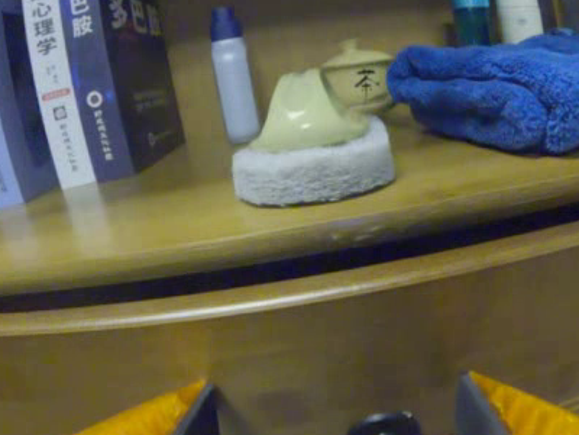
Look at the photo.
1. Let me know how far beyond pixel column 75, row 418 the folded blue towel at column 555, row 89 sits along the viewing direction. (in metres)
0.026 m
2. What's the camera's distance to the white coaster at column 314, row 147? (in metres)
0.198 m
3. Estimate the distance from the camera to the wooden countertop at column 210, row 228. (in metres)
0.190 m
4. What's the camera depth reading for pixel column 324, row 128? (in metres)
0.199 m
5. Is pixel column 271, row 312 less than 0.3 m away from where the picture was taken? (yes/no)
yes
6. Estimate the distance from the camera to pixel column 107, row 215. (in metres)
0.246 m
